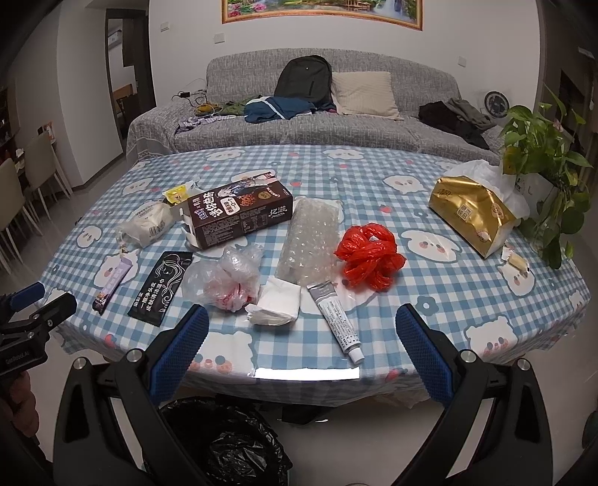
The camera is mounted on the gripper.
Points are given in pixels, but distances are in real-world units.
The spot at pixel (345, 305) is how far from the spot at pixel (303, 59)? Answer: around 160.6 centimeters
From where this photo was taken, how far away is the spot at pixel (442, 316)? Answer: around 23.4 centimeters
Can you tell how far the spot at pixel (345, 305) is from the camera? Answer: around 25.2 centimeters
